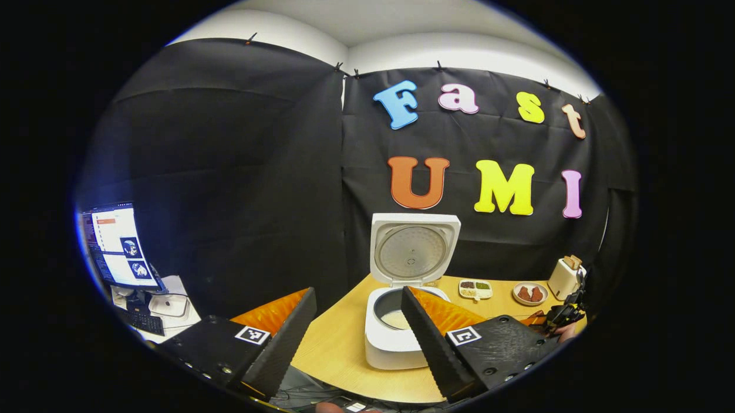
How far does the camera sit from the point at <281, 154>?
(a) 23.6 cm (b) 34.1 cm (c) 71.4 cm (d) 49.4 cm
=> (c)
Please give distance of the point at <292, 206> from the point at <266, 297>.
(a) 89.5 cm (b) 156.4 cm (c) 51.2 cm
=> (c)
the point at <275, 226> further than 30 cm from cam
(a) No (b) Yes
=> (b)
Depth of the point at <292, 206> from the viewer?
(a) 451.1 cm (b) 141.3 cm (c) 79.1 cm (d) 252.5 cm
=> (c)
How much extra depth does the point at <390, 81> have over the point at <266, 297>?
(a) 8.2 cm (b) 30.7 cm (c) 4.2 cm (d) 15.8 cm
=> (d)
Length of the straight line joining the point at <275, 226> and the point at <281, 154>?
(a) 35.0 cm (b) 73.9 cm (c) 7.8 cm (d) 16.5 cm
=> (a)
